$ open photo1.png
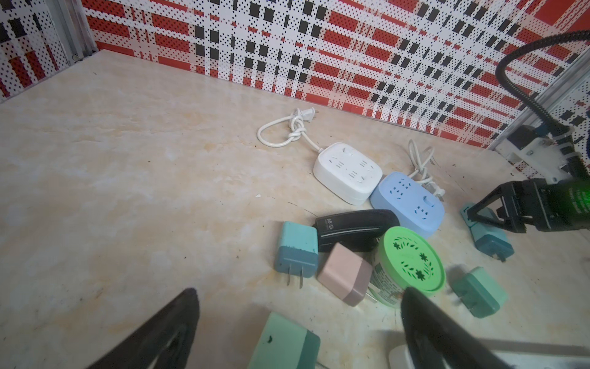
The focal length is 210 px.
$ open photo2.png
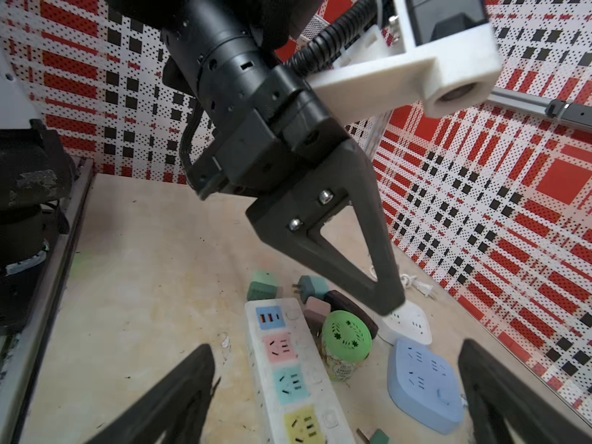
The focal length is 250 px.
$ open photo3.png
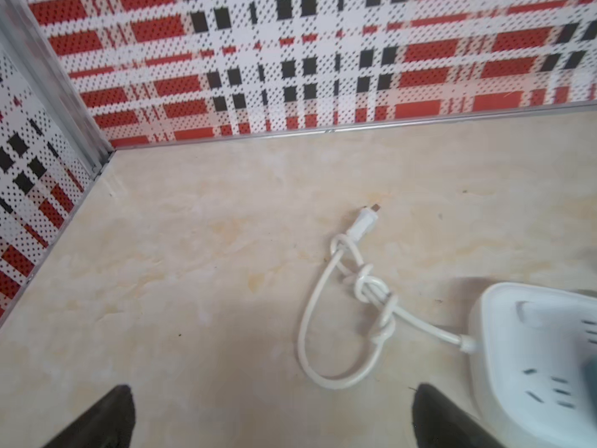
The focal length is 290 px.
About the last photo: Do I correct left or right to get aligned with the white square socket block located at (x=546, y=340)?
right

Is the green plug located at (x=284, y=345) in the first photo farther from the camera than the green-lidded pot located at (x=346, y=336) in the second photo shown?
No.

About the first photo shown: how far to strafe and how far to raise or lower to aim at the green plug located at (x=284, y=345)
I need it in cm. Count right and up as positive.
(-1.1, -8.1)

